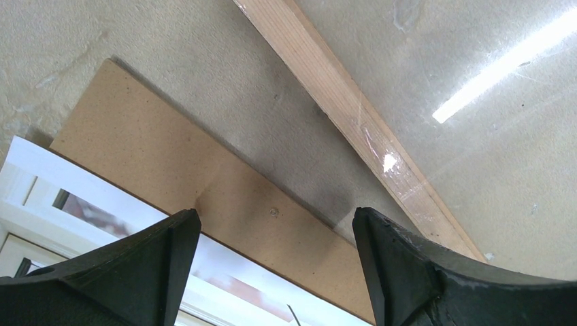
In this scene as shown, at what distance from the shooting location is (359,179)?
15.6cm

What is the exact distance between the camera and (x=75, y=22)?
4.99 inches

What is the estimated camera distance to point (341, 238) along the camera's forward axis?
6.50 inches

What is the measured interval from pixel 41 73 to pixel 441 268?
0.585ft

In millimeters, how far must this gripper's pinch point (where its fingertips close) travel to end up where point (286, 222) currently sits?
14

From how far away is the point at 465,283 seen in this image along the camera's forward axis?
6.0 cm

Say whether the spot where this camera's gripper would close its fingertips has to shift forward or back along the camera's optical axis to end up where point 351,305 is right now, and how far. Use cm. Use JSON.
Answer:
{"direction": "forward", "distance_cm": 3.3}

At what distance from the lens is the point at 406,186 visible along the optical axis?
152 mm

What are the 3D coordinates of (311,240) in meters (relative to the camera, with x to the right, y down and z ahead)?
(0.010, 0.042, 0.165)

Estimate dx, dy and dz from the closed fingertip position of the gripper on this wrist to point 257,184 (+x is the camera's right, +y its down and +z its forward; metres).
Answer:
(-0.011, -0.015, 0.004)

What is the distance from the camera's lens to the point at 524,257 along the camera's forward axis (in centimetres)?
17.7

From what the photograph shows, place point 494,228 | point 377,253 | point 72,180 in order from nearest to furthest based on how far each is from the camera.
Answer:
1. point 377,253
2. point 72,180
3. point 494,228

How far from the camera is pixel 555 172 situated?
0.158 metres

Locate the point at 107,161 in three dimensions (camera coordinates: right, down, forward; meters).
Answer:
(-0.092, -0.002, 0.145)

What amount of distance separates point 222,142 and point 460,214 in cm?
13.8

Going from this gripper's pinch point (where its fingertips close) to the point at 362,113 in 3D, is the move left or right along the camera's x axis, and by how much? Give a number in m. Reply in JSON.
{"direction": "right", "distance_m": 0.041}

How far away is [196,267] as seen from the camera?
167 millimetres

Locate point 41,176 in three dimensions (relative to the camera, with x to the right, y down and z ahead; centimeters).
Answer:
(-12.6, 0.5, 14.5)

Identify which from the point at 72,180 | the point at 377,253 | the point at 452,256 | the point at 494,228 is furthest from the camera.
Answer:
the point at 494,228

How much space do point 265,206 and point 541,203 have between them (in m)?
0.156

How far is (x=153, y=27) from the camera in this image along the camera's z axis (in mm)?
128

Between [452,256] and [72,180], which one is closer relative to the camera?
[452,256]

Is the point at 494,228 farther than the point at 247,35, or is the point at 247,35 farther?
the point at 494,228

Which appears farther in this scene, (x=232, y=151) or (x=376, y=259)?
(x=232, y=151)

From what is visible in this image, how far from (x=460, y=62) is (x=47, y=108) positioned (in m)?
0.198

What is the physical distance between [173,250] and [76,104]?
0.084m

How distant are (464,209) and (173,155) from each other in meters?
0.161
